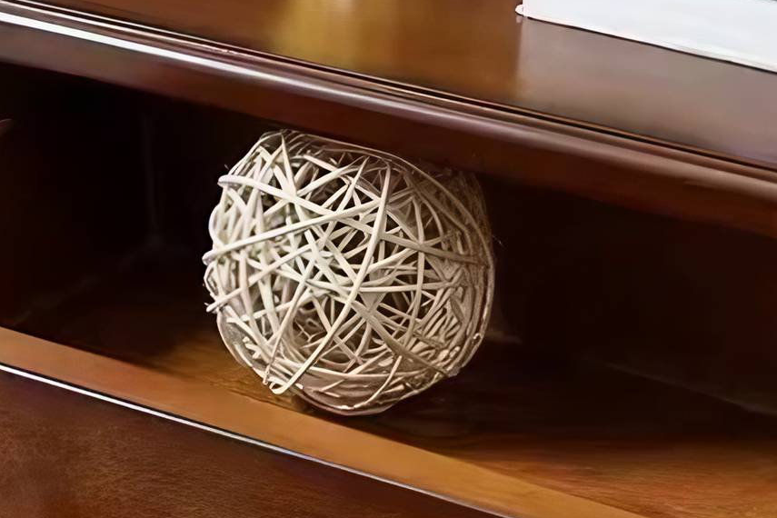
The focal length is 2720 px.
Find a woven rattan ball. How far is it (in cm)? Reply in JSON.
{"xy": [349, 271], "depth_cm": 83.4}
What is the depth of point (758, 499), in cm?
84.3
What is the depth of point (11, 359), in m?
0.76
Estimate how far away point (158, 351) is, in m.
0.94
